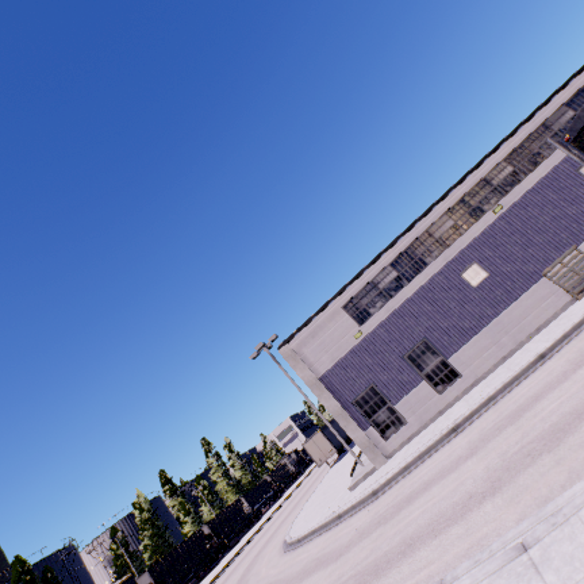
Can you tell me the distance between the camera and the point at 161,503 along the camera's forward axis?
74.9m

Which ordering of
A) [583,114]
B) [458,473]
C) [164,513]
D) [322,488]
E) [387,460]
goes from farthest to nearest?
[164,513] → [322,488] → [387,460] → [458,473] → [583,114]

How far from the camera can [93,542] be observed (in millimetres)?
65255

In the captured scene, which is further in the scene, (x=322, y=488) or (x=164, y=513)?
(x=164, y=513)

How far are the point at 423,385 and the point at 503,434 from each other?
9.46m

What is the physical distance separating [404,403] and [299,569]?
910 centimetres

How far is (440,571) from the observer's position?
27.1 ft

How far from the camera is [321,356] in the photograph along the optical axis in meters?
23.5

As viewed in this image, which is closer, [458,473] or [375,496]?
[458,473]

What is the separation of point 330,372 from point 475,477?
12258 millimetres

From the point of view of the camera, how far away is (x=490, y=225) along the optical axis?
22697 mm

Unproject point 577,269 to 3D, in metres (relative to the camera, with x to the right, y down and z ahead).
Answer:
(13.14, -1.02, 21.22)

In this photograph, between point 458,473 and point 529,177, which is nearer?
point 458,473

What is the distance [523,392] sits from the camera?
15118 millimetres

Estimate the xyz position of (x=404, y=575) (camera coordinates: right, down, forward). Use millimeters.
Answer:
(2302, 5901, 9251)

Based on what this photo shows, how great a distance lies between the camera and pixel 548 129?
23.0m

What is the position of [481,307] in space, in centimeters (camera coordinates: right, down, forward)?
(923, 78, 2213)

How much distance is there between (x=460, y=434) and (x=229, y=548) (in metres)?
48.7

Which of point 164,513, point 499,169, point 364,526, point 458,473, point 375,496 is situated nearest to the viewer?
point 458,473

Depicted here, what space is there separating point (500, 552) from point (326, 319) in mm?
17309

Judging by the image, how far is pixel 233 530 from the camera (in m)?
57.4

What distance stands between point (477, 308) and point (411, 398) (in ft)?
18.0

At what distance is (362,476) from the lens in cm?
2206
